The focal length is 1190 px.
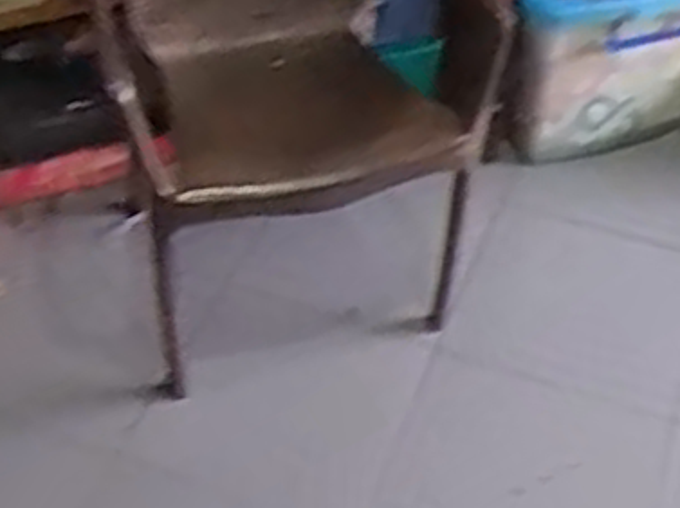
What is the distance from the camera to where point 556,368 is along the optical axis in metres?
2.026

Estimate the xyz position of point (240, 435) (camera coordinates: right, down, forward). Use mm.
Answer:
(-156, 284, 1878)

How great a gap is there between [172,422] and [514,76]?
87.9 centimetres

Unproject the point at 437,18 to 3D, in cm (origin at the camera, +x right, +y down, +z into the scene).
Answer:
(18.0, -43.5, 219.0)

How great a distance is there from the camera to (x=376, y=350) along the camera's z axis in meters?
1.988

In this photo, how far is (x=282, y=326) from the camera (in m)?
1.991

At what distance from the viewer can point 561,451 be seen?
1.858 metres

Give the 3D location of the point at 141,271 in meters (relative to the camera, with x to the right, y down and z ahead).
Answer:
(-0.346, 0.030, 2.070)

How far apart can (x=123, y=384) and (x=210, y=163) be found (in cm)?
39.9

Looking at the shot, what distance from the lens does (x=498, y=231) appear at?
2.219 m

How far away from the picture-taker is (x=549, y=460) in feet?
6.045

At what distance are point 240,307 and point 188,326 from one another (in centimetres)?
9.4

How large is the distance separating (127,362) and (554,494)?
709mm

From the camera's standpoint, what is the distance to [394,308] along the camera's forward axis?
2012mm

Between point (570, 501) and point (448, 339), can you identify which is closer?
point (570, 501)

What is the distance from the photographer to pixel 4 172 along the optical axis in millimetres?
2124

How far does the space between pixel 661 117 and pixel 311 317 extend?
2.760 feet

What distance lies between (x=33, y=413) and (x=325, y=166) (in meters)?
0.626

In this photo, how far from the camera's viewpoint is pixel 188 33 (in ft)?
5.973

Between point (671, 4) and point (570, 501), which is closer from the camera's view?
point (570, 501)
